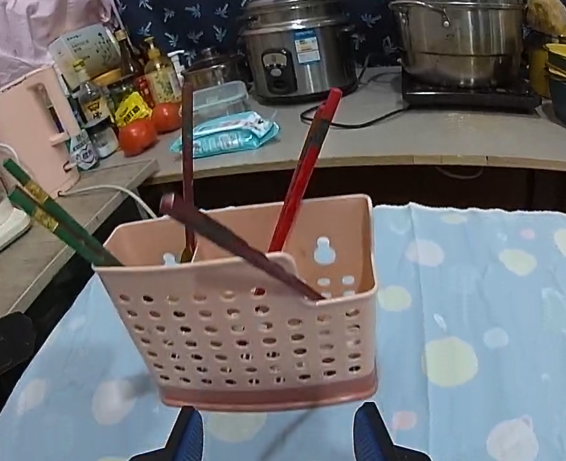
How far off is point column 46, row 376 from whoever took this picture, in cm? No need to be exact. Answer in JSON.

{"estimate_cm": 38}

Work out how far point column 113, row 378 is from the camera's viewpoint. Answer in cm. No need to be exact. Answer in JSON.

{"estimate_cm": 36}

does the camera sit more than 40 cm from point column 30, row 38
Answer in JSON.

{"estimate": true}

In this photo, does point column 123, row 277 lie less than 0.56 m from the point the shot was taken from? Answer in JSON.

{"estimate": true}

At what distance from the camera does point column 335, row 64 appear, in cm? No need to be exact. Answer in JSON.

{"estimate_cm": 90}

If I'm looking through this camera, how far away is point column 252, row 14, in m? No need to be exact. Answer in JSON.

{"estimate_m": 0.87}

